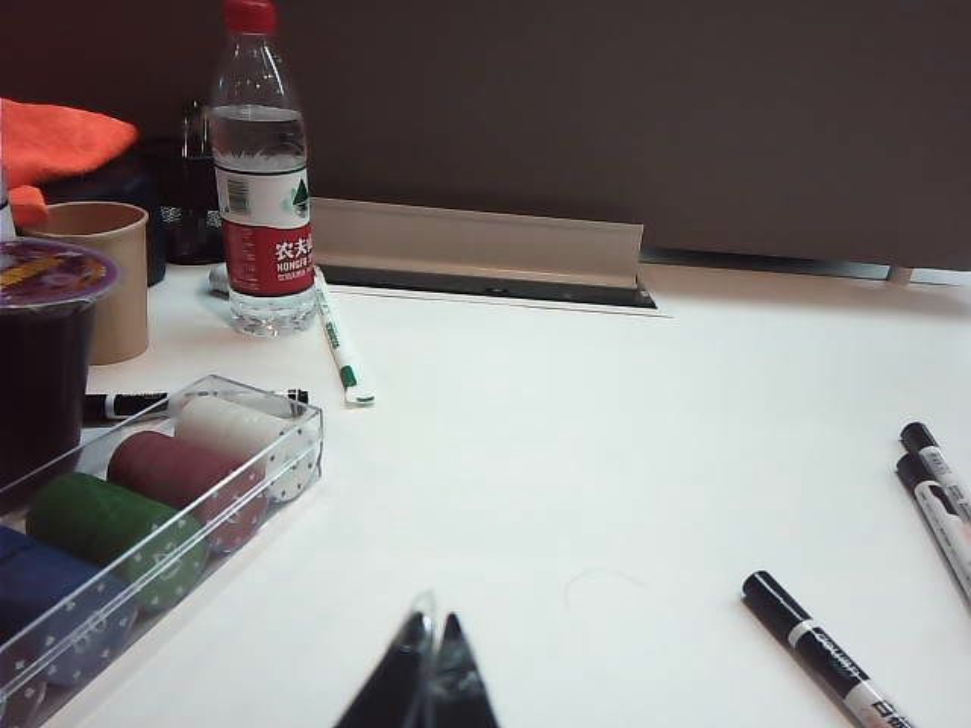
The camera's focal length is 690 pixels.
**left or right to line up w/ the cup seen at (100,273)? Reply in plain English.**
Relative to the end effector, the cup seen at (100,273) falls on the left.

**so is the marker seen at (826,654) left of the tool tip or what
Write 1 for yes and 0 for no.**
0

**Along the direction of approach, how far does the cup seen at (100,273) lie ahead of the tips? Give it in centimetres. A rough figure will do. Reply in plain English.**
The along-axis distance from the fingertips to the cup seen at (100,273) works out to 24cm.

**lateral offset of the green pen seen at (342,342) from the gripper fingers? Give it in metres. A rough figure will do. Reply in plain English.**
To line the gripper up with the green pen seen at (342,342), it needs to move 0.11m to the left.

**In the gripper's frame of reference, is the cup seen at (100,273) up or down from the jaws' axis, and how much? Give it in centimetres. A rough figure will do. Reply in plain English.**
In the gripper's frame, the vertical correction needed to align with the cup seen at (100,273) is 4cm down.

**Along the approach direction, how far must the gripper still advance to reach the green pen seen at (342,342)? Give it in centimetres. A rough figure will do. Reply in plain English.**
The approach depth from the fingertips to the green pen seen at (342,342) is about 40cm.

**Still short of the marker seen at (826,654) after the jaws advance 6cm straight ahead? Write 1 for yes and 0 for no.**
1

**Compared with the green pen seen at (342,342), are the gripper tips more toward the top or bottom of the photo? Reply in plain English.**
The gripper tips are nearer the bottom of the photo than the green pen seen at (342,342).

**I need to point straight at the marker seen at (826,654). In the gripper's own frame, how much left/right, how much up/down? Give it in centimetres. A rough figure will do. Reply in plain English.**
To center the marker seen at (826,654) on the tool axis, the gripper moves 14cm to the right and 17cm down.

